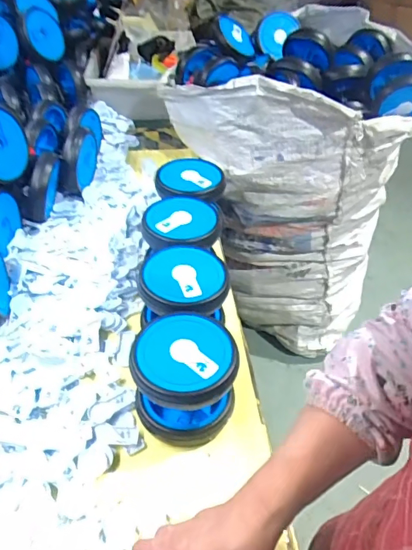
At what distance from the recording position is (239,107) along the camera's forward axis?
95.7 centimetres

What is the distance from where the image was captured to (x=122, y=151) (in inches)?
45.47

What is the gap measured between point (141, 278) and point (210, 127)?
0.499 m

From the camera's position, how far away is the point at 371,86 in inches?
40.96

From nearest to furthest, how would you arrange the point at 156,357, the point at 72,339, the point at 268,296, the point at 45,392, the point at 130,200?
the point at 156,357, the point at 45,392, the point at 72,339, the point at 130,200, the point at 268,296

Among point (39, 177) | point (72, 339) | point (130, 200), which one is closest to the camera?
point (72, 339)

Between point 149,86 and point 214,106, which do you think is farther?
point 149,86

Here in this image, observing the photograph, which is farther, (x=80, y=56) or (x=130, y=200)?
(x=80, y=56)

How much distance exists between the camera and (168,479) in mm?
563

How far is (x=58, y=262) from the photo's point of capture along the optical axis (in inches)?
31.61

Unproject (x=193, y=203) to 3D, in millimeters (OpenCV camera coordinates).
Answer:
(-21, -124, 793)

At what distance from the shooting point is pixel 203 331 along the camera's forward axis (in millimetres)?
586

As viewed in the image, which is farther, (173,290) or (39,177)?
(39,177)

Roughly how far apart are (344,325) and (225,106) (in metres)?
0.871

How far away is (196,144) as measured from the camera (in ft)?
3.554

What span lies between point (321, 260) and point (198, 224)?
660mm

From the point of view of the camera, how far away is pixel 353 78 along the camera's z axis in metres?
1.096

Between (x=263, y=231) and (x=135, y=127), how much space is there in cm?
47.0

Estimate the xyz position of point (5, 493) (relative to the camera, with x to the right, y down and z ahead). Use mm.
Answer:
(-236, 257, 535)

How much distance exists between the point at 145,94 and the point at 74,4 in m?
0.375

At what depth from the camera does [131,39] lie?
1.502m

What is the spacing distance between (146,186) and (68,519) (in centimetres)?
68.1

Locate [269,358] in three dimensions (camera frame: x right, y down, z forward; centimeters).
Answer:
(22.2, 29.2, 158.0)
